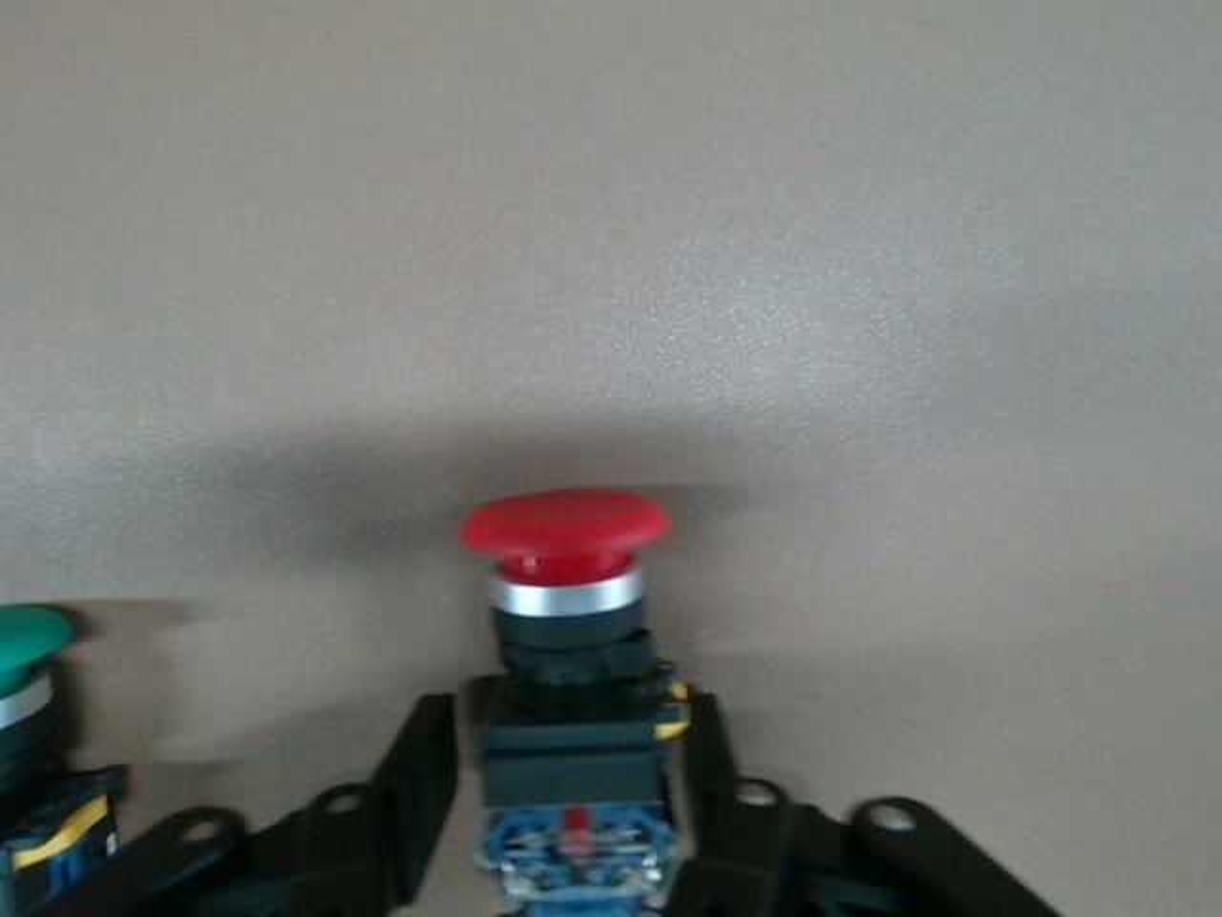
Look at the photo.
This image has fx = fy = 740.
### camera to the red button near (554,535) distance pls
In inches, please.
Close to 5.4 inches.

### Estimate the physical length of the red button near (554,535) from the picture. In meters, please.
Around 0.038 meters, longest side.

